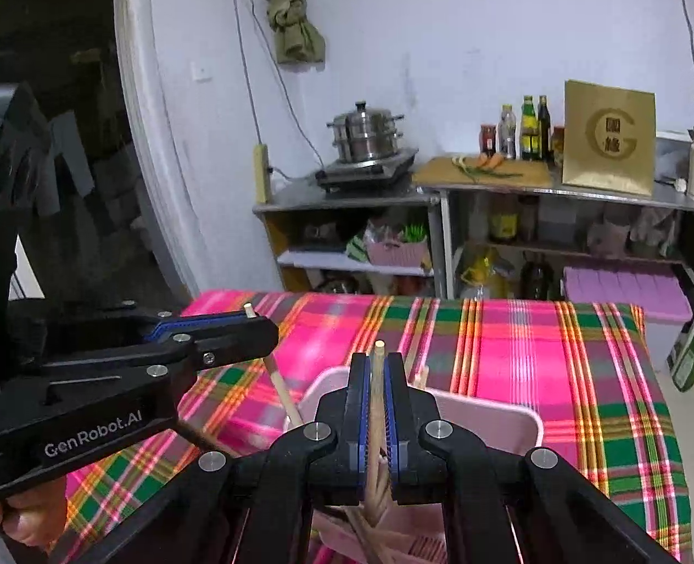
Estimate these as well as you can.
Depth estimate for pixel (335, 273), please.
61.1 in
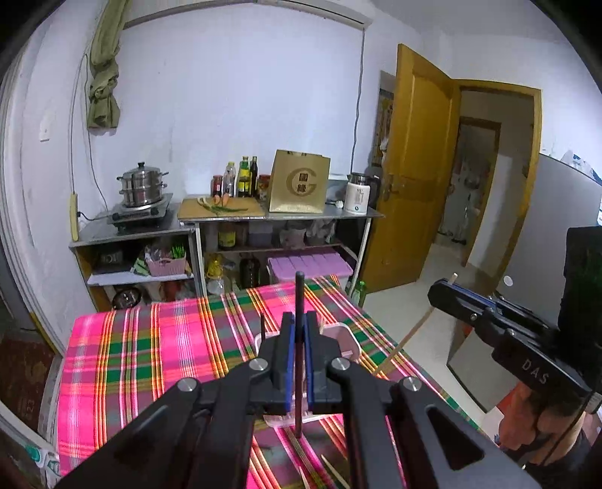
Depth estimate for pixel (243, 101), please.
46.6 in
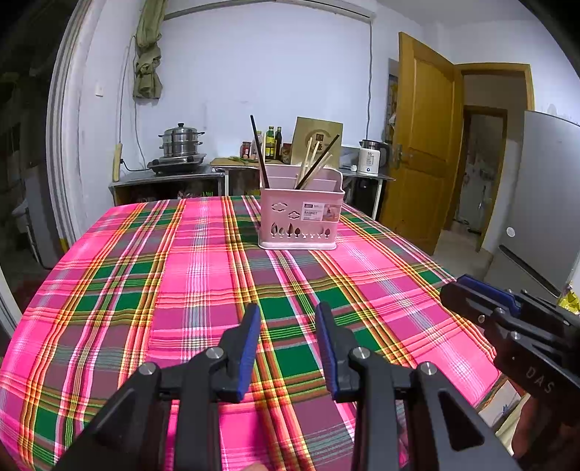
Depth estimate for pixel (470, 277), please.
5.3 in
